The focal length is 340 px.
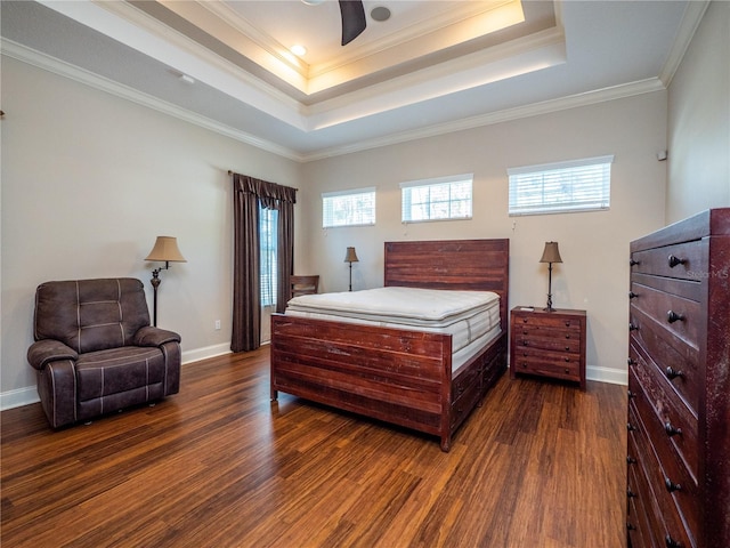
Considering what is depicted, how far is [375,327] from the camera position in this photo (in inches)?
98.1

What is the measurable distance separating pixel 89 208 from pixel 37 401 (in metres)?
1.77

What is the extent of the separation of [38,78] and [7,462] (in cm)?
301

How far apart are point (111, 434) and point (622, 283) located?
4637 mm

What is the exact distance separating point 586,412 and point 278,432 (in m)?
2.45

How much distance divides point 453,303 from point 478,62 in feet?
7.83

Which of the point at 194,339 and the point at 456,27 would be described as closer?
the point at 456,27

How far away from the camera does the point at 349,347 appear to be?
2.60 metres

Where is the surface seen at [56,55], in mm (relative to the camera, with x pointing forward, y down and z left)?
(2924, -1856, 2621)

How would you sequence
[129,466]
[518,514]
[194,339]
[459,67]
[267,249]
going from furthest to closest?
1. [267,249]
2. [194,339]
3. [459,67]
4. [129,466]
5. [518,514]

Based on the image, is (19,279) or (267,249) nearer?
(19,279)

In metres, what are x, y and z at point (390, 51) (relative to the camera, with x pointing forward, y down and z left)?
(3.52, -2.27, -0.26)

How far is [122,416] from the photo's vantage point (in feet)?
8.99

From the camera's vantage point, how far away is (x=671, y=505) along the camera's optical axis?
0.84 metres

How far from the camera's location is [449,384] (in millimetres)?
2221

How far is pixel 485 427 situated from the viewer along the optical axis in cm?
255

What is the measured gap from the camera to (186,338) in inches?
162

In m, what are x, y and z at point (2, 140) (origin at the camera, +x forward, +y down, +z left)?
(2.79, -1.08, 2.93)

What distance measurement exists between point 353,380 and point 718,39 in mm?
3172

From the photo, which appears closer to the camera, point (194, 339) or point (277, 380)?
point (277, 380)

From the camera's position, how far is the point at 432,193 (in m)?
4.56

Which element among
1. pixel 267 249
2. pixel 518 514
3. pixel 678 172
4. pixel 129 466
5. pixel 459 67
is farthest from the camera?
pixel 267 249

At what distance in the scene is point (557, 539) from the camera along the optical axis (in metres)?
1.53
